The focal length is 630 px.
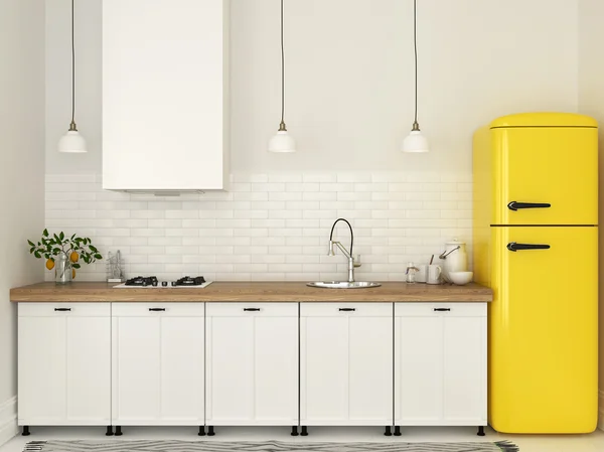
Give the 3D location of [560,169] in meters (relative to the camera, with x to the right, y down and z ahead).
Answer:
(1.72, -0.38, 4.23)

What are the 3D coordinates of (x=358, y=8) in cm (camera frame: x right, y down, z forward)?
(45, -171, 500)

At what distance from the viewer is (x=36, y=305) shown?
4312mm

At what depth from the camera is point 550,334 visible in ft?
13.9

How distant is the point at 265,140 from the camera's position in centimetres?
500

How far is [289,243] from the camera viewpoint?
197 inches

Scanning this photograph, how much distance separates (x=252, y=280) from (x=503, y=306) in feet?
6.23

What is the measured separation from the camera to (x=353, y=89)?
4984mm

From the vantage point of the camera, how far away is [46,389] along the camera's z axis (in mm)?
4309

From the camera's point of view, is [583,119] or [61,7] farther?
[61,7]

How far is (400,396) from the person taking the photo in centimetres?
430

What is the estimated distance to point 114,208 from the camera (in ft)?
16.4

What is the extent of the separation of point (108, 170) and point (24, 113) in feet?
2.55

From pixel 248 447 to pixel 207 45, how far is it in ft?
9.10

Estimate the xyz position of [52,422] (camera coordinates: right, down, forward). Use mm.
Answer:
(-1693, 1334, 4312)

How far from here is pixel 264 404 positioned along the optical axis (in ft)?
14.1

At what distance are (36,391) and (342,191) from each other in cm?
263

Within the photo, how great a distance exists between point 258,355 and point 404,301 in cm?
105

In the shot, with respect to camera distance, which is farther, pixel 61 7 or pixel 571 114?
pixel 61 7

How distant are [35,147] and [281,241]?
201 cm
